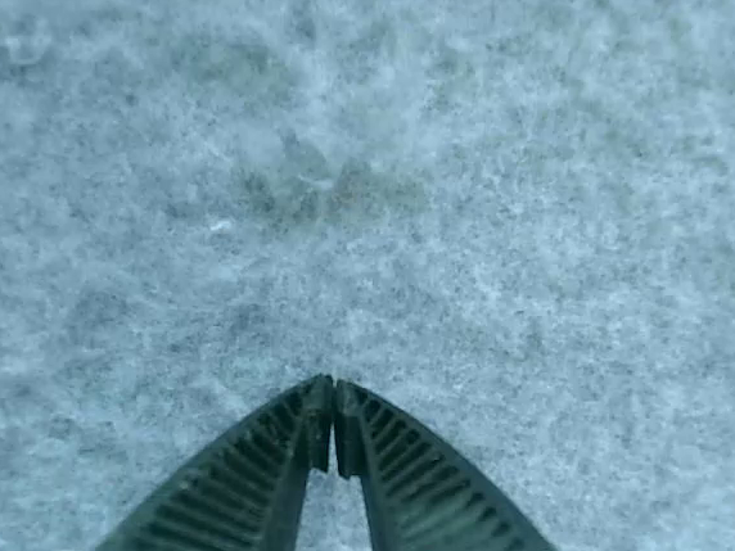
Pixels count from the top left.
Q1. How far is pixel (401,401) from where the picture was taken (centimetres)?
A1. 13.5cm.

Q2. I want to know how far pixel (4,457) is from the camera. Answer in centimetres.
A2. 13.3cm.

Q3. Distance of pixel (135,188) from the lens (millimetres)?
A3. 143mm.

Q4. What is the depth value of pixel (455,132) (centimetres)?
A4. 14.6cm.

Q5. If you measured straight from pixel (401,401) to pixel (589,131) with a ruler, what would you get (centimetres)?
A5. 8.2cm.

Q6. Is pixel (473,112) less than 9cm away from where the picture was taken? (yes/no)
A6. No.

